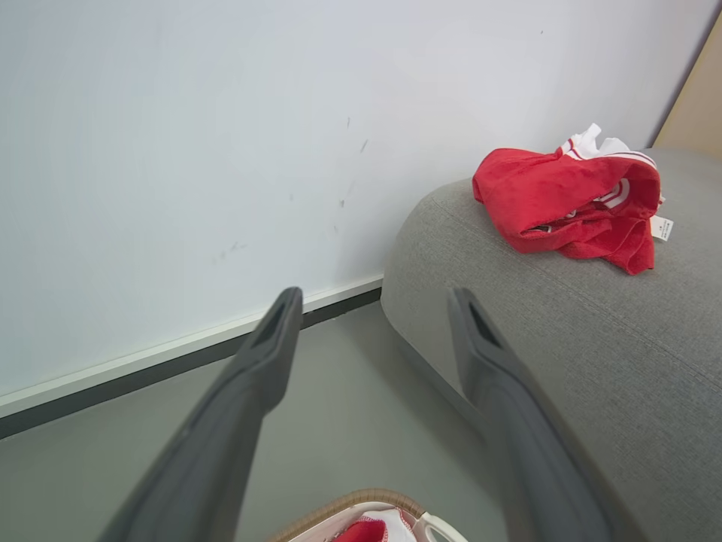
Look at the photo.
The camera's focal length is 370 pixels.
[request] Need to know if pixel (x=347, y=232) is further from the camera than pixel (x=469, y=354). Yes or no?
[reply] Yes.
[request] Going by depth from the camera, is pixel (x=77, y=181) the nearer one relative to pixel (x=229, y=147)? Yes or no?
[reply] Yes.
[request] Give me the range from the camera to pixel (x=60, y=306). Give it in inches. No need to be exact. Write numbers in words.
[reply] Seventeen inches.
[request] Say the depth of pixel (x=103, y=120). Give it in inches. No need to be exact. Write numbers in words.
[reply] Fourteen inches.
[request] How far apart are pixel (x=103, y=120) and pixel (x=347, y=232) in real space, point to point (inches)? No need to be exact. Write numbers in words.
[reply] Fourteen inches.
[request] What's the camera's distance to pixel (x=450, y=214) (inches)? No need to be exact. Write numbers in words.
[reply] Nineteen inches.
